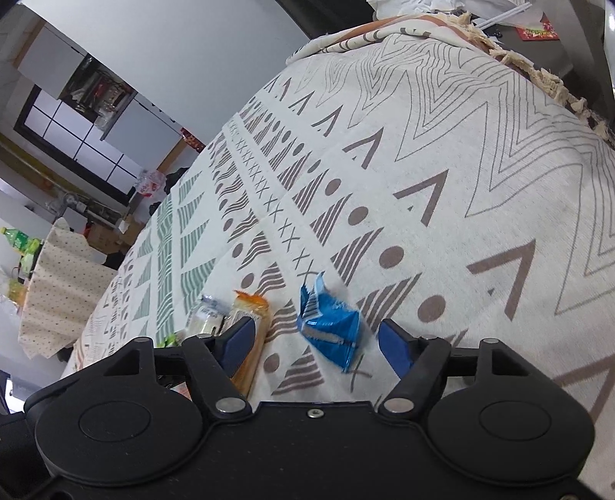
> How far into the scene is the point at (x=472, y=355), counting from the camera?
82 mm
> Along the viewing direction, how far away is the point at (x=129, y=224)?
1773 mm
> What depth would a depth sensor at the camera report for the point at (x=263, y=284)?
245 mm
> Relative to the camera, is the point at (x=316, y=211) nearer than the point at (x=379, y=427)?
no
> Tell me how far into the scene the point at (x=323, y=203) sits, measured from the camera.
239 mm
> How far do you reckon the point at (x=379, y=427) is from the point at (x=472, y=355)?
51 mm
> Tell me how far into the scene the point at (x=389, y=139) sits, measured from the camera.
219 mm
